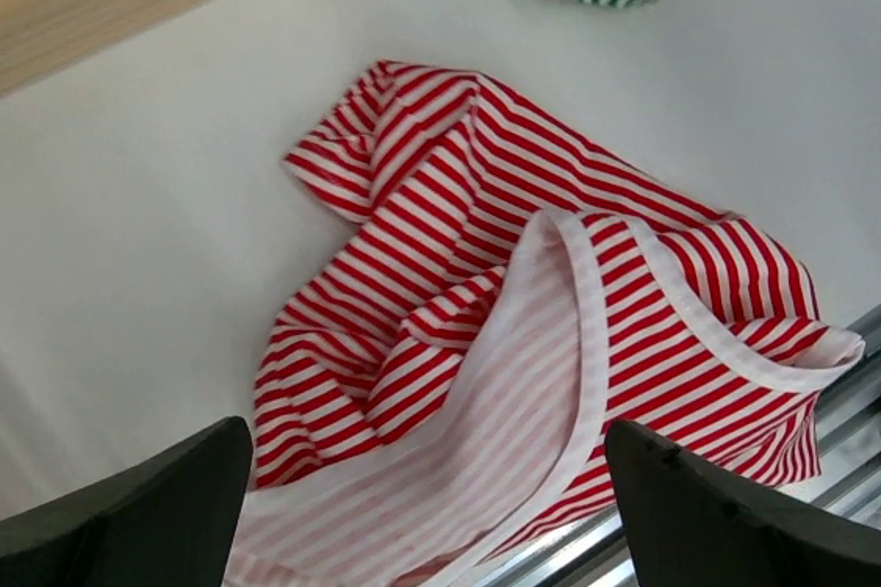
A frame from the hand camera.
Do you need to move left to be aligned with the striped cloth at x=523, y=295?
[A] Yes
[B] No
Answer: [B]
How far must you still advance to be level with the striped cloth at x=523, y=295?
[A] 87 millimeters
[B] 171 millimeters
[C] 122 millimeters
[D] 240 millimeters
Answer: [C]
